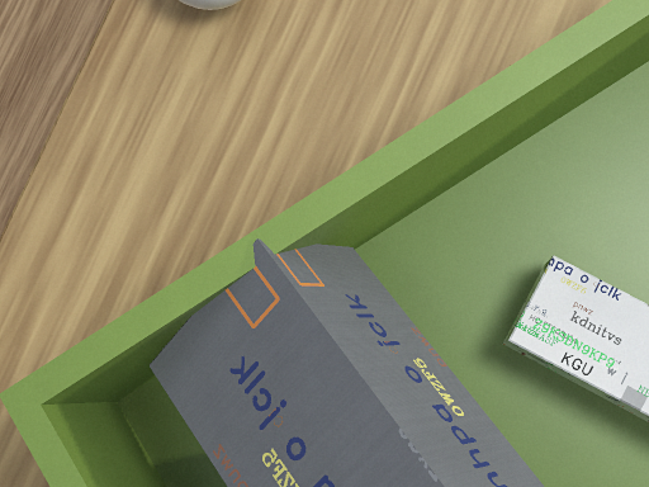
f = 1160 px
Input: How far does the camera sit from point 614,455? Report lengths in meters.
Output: 0.551
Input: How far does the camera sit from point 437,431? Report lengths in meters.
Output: 0.436
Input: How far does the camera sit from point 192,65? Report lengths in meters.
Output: 0.595
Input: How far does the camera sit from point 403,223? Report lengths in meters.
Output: 0.573
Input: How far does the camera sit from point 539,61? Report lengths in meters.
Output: 0.458
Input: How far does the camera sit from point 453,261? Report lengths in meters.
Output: 0.568
